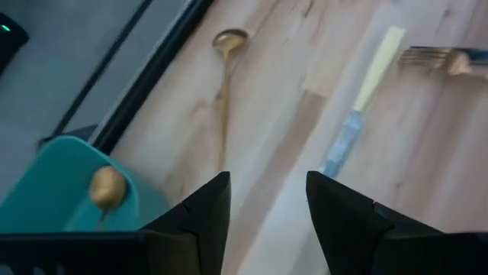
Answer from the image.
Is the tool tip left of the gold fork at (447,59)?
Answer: Yes.
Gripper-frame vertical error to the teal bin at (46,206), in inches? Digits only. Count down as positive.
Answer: 4.4
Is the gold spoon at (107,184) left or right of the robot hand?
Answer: left
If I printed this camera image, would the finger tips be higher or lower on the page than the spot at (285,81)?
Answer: Lower.
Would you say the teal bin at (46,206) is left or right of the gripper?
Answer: left
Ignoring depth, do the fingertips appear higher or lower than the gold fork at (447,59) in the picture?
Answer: Lower.
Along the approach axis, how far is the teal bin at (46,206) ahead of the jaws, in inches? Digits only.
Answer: 5.5
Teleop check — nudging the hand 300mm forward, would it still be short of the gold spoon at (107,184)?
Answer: No.
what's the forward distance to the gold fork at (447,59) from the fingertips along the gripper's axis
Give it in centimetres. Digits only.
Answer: 16.3
